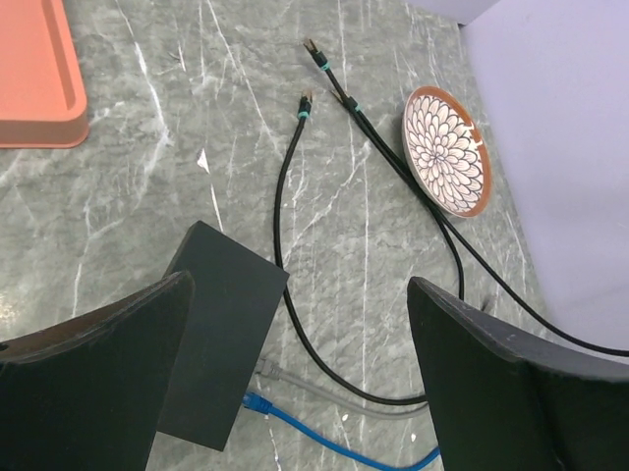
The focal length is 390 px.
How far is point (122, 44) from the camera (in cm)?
34.8
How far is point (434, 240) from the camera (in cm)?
55.4
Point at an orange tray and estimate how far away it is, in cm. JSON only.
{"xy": [42, 90], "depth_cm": 28.9}
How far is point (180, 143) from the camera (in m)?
0.360
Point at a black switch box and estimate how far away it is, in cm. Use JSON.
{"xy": [241, 287], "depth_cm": 33.5}
